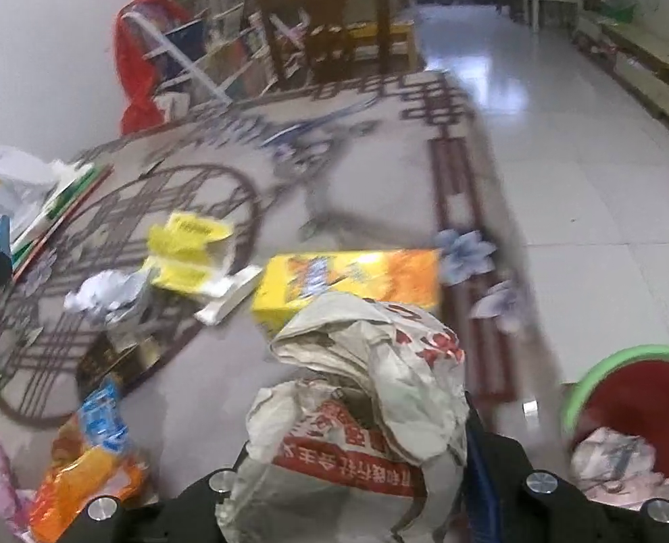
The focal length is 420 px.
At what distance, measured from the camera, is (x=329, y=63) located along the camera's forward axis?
1177mm

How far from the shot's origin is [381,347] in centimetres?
7.6

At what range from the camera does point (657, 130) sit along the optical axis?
178.9 cm

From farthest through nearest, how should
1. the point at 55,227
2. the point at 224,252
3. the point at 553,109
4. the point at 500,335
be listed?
the point at 553,109 > the point at 55,227 > the point at 224,252 > the point at 500,335

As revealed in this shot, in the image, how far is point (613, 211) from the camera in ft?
4.546

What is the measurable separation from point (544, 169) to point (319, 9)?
119.9 cm

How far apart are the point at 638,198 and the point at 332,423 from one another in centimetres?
189.2

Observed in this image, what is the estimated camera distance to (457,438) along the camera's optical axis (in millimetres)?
75

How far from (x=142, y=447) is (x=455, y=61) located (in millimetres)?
3328

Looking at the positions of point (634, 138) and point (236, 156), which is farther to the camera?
point (634, 138)

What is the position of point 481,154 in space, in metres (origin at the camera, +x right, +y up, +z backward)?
(0.169, 0.141, -0.455)

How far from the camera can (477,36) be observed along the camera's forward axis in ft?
11.199

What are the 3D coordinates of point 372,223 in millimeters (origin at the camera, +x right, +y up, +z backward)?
(36, 46, -395)

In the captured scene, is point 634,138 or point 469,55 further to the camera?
point 469,55

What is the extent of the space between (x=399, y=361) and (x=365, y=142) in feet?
1.574

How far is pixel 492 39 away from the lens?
3273 millimetres

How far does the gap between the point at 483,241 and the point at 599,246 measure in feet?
4.063

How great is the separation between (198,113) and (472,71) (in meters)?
2.545

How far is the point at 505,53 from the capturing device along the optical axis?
292.6 cm

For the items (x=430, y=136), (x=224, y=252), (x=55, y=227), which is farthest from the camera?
(x=55, y=227)

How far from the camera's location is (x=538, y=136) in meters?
1.876

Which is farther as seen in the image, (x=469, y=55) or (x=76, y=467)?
(x=469, y=55)

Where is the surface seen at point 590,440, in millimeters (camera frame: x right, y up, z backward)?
(297, -197, -391)
